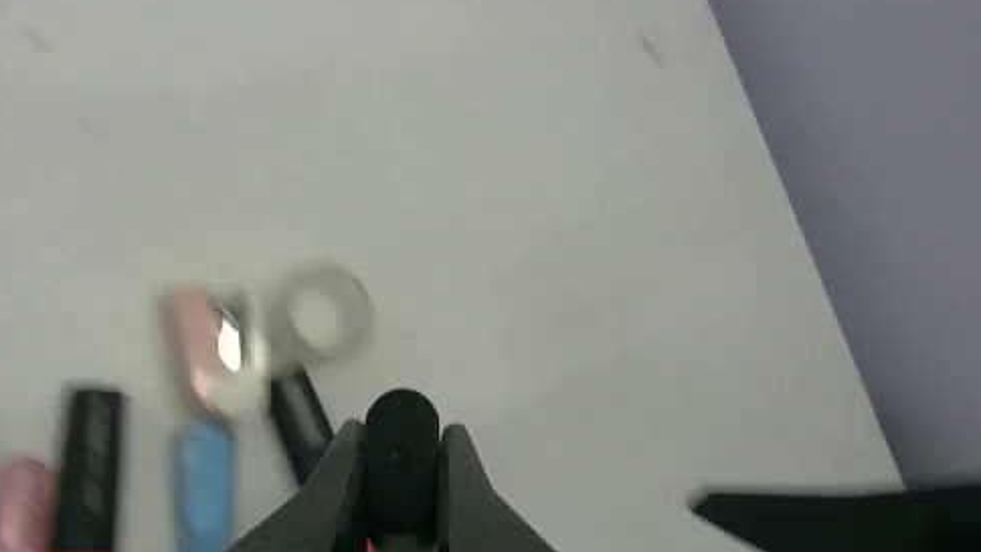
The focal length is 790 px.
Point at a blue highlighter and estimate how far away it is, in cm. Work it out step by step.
Location: (205, 443)
Opposite edges: (176, 496), (233, 496)
Span in pixels = 233 - 176 = 57 px
Real span: about 2.5 cm
Distance = focal length * real span / span in pixels = 790 * 2.5 / 57 = 34.6 cm
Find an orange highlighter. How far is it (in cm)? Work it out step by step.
Location: (83, 534)
Opposite edges: (60, 482), (118, 485)
Span in pixels = sqrt((118 - 60)^2 + (485 - 482)^2) = 58 px
Real span: about 2.3 cm
Distance = focal length * real span / span in pixels = 790 * 2.3 / 58 = 31.3 cm
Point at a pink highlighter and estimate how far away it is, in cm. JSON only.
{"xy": [21, 504], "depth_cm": 32.1}
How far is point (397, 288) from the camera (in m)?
0.450
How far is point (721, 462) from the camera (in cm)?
55.3
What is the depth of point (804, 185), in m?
0.690
